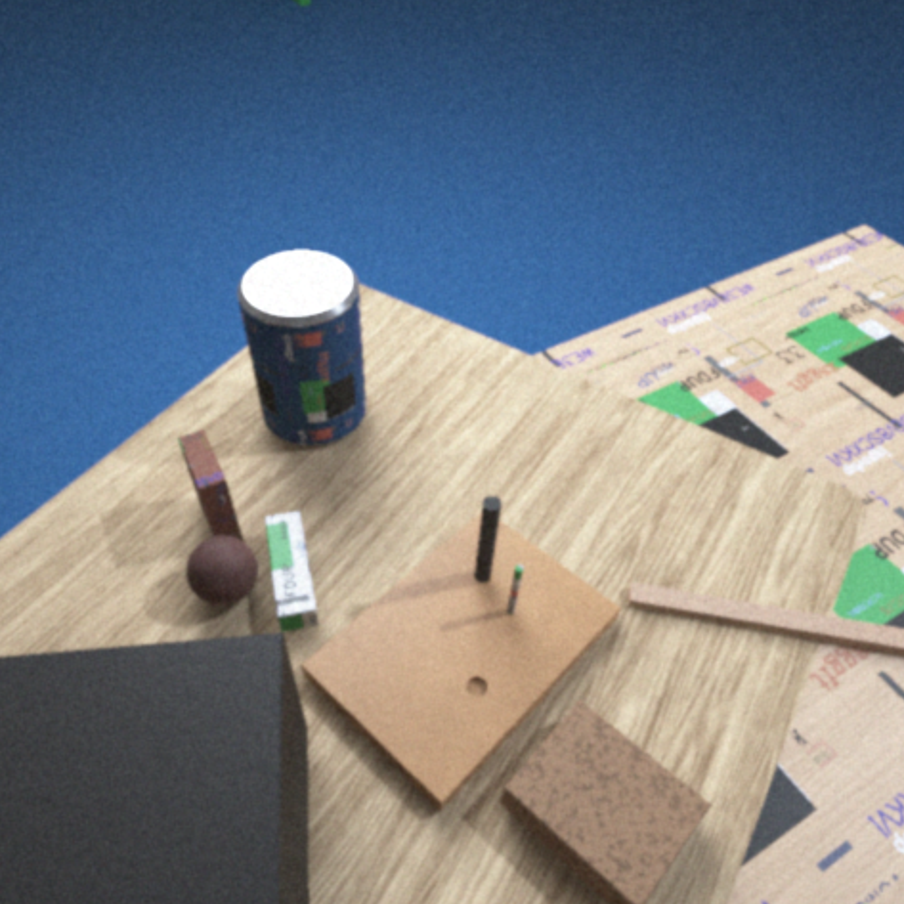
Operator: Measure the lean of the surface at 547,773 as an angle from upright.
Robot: 90°
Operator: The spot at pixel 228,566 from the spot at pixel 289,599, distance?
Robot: 38 mm
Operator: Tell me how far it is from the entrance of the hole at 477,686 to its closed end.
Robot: 4 mm
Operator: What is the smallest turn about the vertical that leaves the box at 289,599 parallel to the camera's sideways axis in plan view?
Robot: 75°
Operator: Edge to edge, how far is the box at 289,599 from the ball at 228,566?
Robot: 7 mm
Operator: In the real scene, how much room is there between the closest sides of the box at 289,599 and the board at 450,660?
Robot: 17 mm
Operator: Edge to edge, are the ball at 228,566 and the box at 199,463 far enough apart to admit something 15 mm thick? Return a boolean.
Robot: False
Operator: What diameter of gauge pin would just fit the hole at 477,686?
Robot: 11 mm
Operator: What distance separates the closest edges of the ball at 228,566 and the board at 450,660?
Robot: 54 mm
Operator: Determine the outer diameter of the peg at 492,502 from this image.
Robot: 10 mm
